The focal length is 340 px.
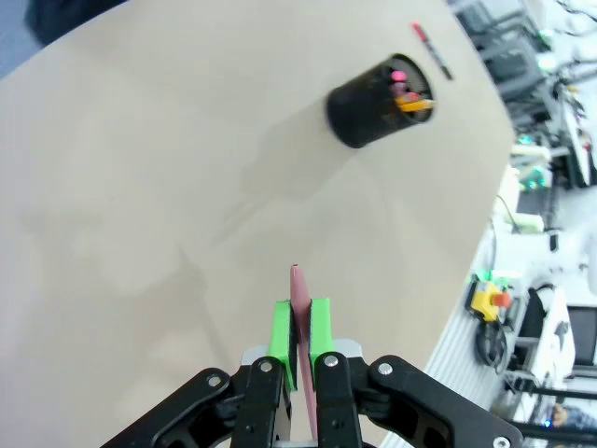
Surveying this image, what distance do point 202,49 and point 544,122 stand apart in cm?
250.7

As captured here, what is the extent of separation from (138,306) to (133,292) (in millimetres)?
12

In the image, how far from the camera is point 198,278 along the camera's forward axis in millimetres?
288

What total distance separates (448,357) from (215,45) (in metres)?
0.771

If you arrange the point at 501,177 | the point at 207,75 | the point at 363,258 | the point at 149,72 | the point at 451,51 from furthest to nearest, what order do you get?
the point at 501,177 → the point at 451,51 → the point at 363,258 → the point at 207,75 → the point at 149,72

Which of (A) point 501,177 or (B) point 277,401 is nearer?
(B) point 277,401

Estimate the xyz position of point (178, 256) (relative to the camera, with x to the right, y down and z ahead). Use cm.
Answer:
(-10.6, 2.2, 28.1)

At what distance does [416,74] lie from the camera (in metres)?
0.344

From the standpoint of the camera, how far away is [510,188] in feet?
3.729

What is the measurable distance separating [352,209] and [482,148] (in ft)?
1.319

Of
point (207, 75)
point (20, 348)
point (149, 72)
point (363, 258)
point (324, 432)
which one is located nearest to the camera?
point (324, 432)

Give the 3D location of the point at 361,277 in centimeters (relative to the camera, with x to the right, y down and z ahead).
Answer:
(7.1, 5.5, 39.4)

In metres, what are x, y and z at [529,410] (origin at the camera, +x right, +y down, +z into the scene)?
(0.752, 0.590, 0.822)

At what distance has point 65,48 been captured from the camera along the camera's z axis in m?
0.224

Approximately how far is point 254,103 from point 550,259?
0.768m

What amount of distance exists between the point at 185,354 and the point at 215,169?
0.170m

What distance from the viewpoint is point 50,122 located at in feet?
0.726

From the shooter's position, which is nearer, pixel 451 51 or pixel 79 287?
pixel 79 287

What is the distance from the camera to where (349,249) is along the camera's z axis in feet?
1.267

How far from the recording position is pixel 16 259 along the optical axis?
0.201m

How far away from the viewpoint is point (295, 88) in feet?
1.188

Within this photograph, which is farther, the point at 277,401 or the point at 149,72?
the point at 149,72

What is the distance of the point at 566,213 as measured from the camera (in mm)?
2985
